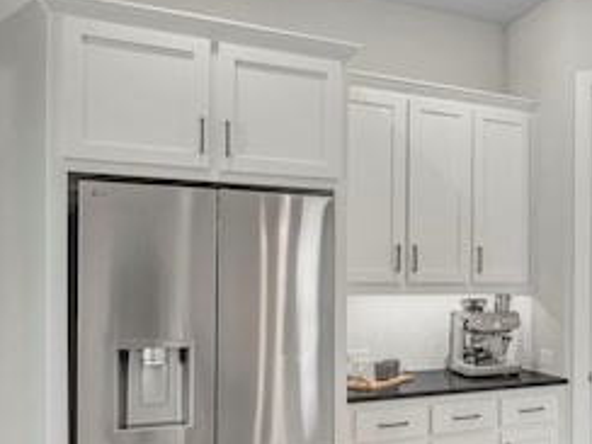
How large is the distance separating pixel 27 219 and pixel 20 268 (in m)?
0.19

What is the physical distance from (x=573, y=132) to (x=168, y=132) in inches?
78.2

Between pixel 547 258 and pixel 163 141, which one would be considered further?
pixel 547 258

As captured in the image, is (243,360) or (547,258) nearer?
(243,360)

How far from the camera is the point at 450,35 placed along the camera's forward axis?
407 cm

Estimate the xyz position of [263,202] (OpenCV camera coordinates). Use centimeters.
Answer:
(-10, -7, 293)

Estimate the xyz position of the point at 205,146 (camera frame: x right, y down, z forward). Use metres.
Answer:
(-0.32, -0.29, 2.95)

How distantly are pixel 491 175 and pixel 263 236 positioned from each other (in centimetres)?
146

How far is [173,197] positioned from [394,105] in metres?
1.33

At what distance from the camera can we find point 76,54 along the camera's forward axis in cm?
286

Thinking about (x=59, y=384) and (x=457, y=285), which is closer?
(x=59, y=384)

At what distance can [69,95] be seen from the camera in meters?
2.84

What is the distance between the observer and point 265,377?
287 cm

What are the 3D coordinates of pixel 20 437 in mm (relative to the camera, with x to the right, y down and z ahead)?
(-997, 844, 2855)

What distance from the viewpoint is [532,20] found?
151 inches

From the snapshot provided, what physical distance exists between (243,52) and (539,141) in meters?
1.71

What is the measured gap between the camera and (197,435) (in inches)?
109

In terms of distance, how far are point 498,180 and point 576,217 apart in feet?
1.76

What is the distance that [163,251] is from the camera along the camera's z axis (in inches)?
111

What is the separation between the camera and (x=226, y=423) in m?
2.80

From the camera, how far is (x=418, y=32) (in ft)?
13.2
